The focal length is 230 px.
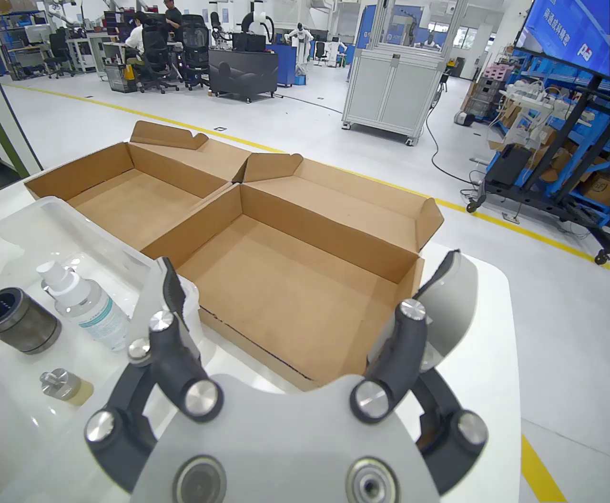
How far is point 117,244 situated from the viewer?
259mm

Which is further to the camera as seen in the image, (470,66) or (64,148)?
(470,66)

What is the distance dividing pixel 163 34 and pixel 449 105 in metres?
5.369

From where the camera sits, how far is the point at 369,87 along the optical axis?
2624 millimetres

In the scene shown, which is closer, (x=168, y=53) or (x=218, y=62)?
(x=218, y=62)

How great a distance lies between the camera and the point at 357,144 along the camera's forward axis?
259.8 cm

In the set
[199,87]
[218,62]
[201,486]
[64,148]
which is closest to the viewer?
[201,486]

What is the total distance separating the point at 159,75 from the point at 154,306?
4.968 meters

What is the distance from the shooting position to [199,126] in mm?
2561

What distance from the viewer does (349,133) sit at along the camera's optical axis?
9.374 feet

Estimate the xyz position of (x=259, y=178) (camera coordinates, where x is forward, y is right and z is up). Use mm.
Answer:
(455, -67, 131)

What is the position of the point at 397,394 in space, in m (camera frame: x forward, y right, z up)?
(0.063, 0.030, -0.043)

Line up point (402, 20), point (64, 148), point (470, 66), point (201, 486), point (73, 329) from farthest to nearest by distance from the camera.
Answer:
1. point (470, 66)
2. point (402, 20)
3. point (64, 148)
4. point (73, 329)
5. point (201, 486)

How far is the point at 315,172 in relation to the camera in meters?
0.580

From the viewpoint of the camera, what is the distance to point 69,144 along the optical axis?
202.2cm

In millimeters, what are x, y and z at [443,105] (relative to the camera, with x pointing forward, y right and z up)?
(4331, 3062, 2790)

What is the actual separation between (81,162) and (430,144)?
3.386 metres

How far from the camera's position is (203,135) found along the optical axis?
69.3 centimetres

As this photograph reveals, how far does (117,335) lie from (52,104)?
181.19 inches

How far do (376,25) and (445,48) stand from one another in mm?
767

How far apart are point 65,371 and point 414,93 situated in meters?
3.310

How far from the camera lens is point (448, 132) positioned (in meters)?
3.191

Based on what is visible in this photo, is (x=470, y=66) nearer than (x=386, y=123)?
No
